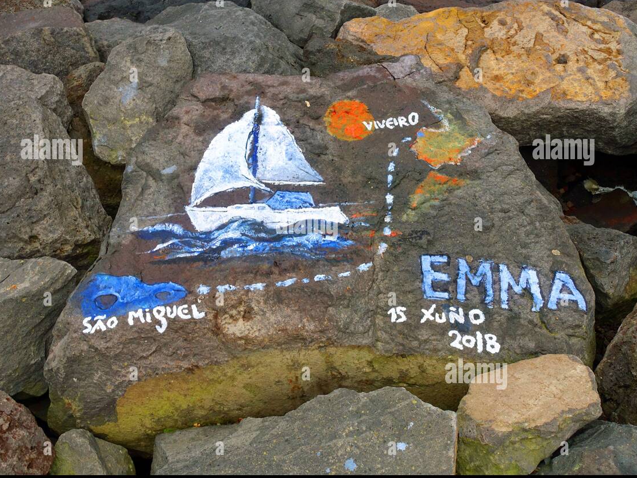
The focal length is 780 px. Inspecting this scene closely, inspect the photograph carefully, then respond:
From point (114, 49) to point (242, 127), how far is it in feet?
3.82

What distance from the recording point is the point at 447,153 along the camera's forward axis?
3.84 metres

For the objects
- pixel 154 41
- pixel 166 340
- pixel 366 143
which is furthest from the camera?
pixel 154 41

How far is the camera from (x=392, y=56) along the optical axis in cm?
489

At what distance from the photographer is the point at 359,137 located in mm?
3944

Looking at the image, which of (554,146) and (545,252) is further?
(554,146)

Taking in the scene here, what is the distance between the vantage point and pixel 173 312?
3287mm

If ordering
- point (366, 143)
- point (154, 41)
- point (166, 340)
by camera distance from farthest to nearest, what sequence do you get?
point (154, 41) > point (366, 143) > point (166, 340)

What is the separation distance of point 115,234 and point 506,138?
197cm

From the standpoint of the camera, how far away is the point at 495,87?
4.61 m

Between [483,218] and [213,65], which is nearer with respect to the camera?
[483,218]

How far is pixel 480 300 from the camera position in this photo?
3.35 metres

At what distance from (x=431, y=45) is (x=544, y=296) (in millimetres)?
2116

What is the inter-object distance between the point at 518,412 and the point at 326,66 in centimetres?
307

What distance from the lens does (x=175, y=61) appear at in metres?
4.62

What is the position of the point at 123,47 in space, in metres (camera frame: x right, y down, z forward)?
(-1.16, -1.13, 4.62)

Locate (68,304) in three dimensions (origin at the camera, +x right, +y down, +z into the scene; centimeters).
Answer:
(-109, 28, 337)

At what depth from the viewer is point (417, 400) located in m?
2.95

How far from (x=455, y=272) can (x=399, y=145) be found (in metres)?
0.79

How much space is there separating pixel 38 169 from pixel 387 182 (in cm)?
176

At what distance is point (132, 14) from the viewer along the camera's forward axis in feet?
21.2

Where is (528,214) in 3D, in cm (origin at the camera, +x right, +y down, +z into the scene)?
(97, -11, 361)
